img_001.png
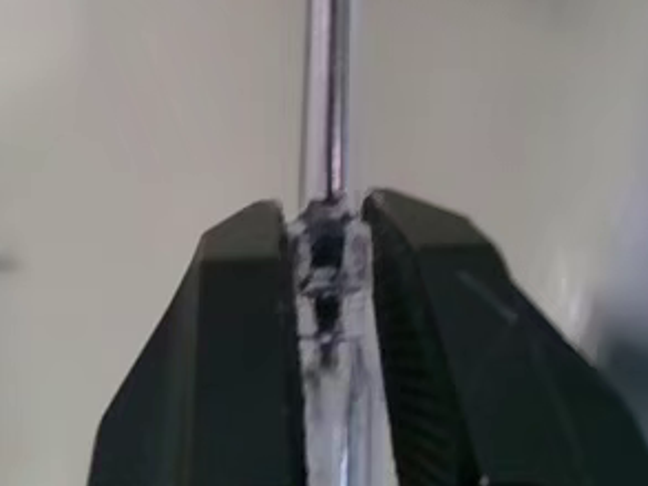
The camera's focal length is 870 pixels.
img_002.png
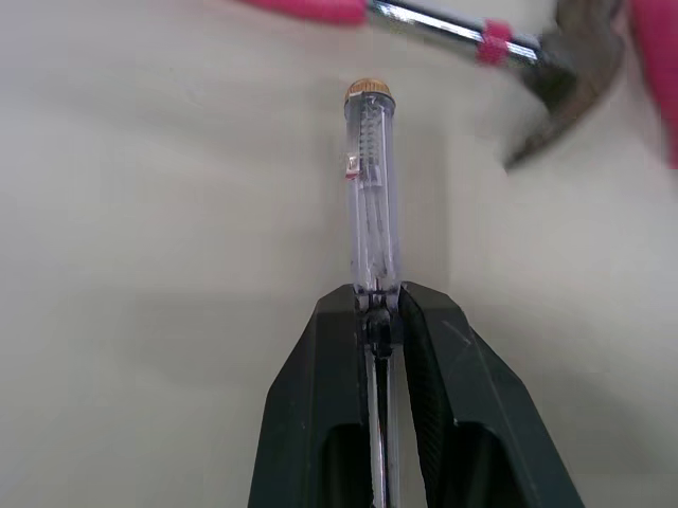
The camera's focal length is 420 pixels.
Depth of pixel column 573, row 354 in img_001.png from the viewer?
It's about 0.072 metres away.
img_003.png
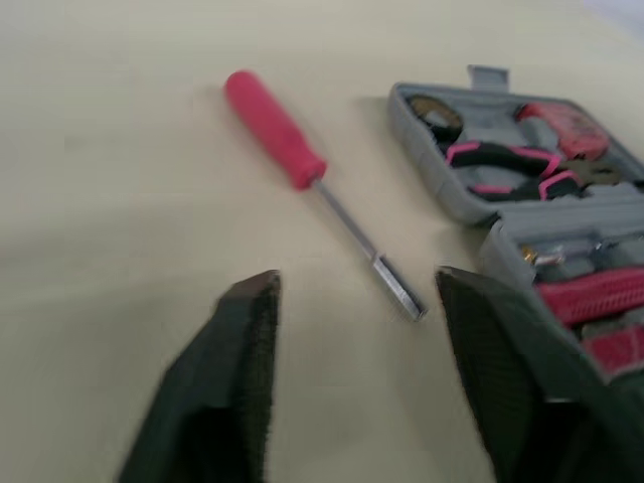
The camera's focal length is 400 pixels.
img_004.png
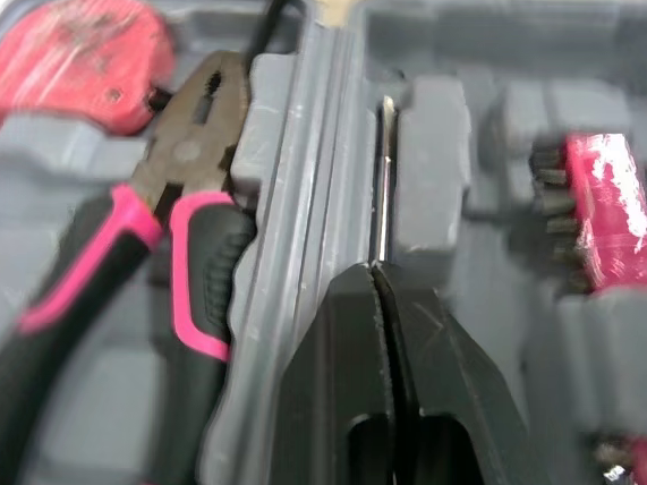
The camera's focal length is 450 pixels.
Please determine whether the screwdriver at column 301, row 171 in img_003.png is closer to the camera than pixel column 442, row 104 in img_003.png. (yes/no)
Yes.
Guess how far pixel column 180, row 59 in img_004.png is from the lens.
Around 0.156 metres.
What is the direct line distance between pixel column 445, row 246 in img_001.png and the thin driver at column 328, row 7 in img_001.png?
It comes to 0.060 metres.
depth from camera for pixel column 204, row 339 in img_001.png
Somewhere near 0.072 metres.
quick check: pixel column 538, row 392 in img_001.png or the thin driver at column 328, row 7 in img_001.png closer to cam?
Should be pixel column 538, row 392 in img_001.png.
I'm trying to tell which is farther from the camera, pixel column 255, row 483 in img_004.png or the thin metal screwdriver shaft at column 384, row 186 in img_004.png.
The thin metal screwdriver shaft at column 384, row 186 in img_004.png is further.
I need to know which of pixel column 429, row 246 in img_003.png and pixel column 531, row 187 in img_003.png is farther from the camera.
That would be pixel column 531, row 187 in img_003.png.
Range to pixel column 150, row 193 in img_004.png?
Approximately 0.117 metres.
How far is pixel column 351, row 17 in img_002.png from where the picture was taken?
That's 0.113 metres.
